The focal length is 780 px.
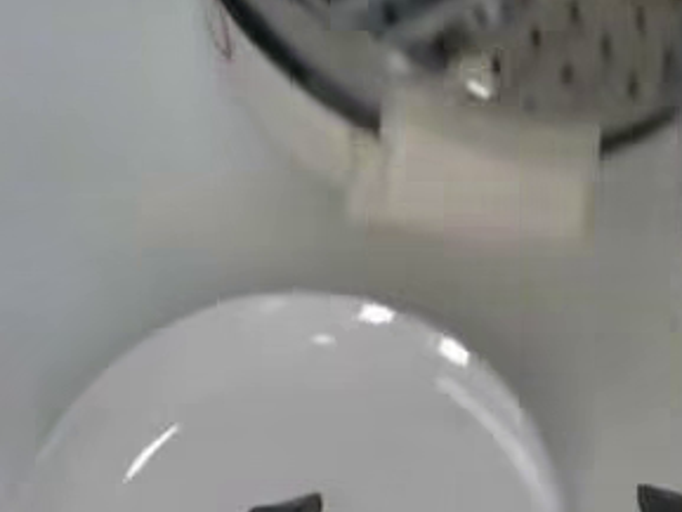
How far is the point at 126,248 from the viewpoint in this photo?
0.47 meters

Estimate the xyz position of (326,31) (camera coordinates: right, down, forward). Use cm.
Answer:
(-0.4, -7.8, 28.5)

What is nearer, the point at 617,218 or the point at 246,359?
the point at 246,359

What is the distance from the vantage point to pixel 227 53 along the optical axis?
1.605 feet

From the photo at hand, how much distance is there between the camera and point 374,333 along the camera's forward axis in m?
0.46

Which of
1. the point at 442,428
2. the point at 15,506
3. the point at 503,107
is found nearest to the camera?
the point at 503,107

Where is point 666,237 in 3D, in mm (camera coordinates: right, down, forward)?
(221, -14, 506)

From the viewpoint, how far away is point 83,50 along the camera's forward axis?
49.1 cm

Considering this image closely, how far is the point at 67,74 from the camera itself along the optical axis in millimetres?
488

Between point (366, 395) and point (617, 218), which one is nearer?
point (366, 395)

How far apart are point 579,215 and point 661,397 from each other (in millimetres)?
249

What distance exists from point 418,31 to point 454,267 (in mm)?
232

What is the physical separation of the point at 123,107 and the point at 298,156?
10.4 centimetres

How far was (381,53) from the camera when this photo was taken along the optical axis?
0.28 m

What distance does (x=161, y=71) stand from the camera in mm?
493

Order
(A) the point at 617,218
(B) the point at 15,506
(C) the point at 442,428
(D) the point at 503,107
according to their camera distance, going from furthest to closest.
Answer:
(A) the point at 617,218 > (C) the point at 442,428 > (B) the point at 15,506 > (D) the point at 503,107

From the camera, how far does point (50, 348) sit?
0.46m

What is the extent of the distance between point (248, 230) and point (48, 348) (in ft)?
0.43

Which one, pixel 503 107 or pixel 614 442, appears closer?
pixel 503 107

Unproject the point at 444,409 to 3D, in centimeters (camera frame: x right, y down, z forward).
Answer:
(6.4, 9.3, 46.2)

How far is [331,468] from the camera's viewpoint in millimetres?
456

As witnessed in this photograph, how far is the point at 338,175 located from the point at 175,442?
0.18m

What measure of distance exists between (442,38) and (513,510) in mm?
298
